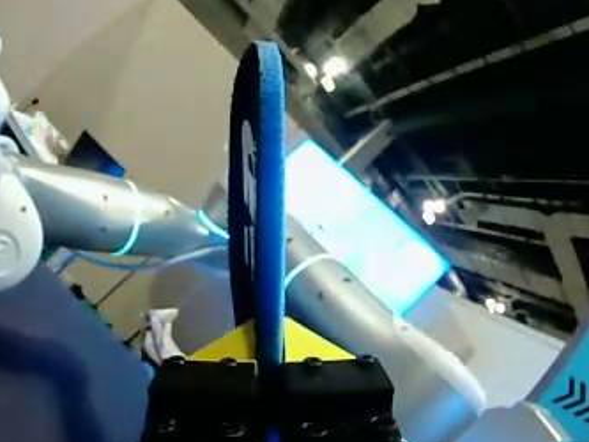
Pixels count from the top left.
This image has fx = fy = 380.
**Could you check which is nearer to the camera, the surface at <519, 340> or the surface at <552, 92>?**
The surface at <519, 340>

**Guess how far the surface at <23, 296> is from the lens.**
Around 0.66 metres

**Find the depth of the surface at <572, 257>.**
Around 5.46 metres

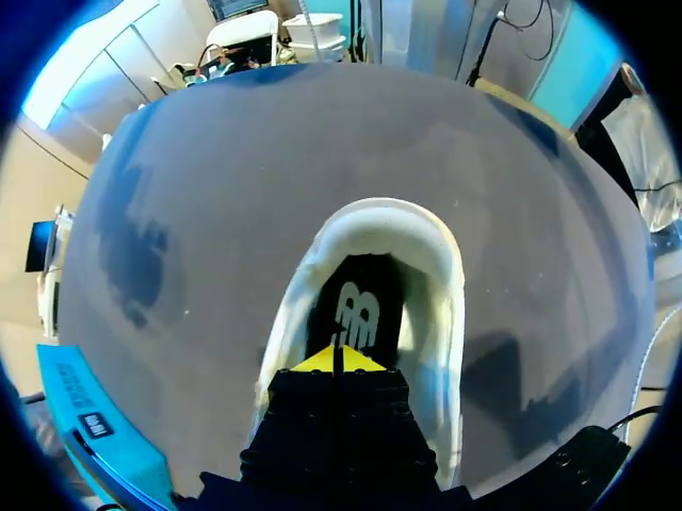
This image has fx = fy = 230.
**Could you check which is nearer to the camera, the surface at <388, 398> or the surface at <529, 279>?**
The surface at <388, 398>

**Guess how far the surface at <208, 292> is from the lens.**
Around 0.19 metres

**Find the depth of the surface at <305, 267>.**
Around 0.09 metres

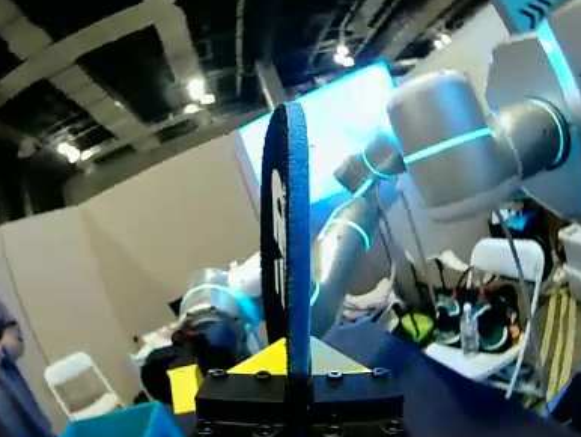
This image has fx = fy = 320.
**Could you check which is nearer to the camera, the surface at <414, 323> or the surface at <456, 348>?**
The surface at <456, 348>

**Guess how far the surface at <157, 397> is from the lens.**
Around 0.30 metres

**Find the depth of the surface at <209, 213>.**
Around 2.33 metres

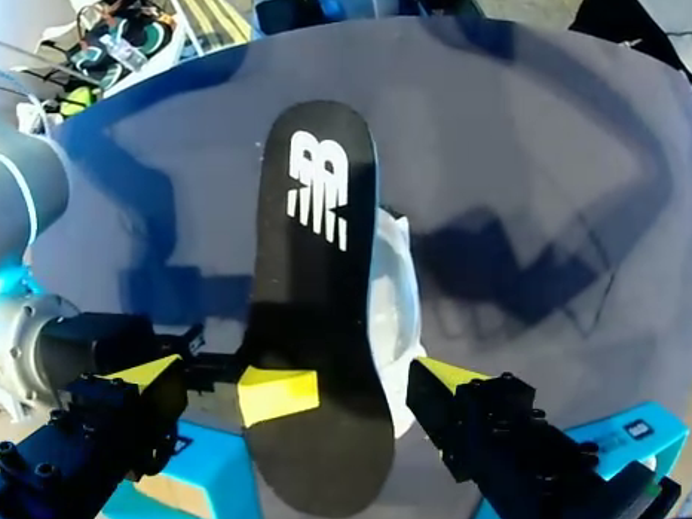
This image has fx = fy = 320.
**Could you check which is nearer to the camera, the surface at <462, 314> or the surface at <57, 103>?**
The surface at <462, 314>

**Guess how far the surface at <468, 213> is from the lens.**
Around 0.38 metres

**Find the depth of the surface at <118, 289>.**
Around 0.46 metres

